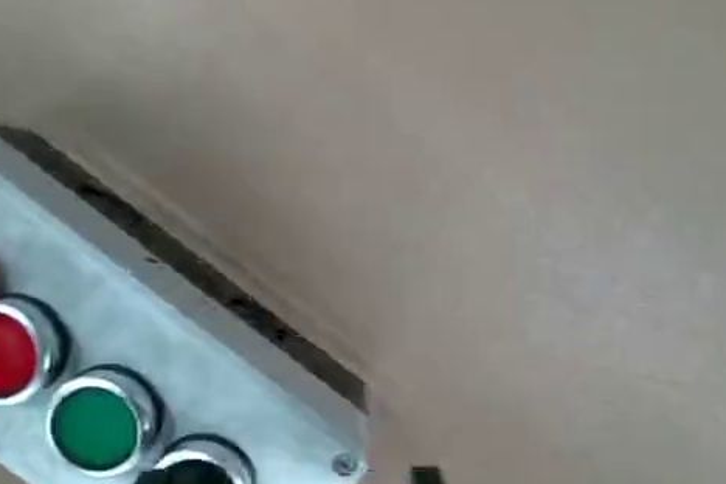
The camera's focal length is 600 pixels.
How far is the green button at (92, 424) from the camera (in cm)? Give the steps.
Physical size ≈ 2.2 cm
Edge pixels: (74, 393), (116, 466)
Size in the image = √((116 - 74)² + (466 - 393)²) = 84 px
Distance = focal length · physical size / size in the image = 600 · 2.2 / 84 = 15.7 cm
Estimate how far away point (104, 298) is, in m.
0.163
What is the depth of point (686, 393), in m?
0.230
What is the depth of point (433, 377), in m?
0.233
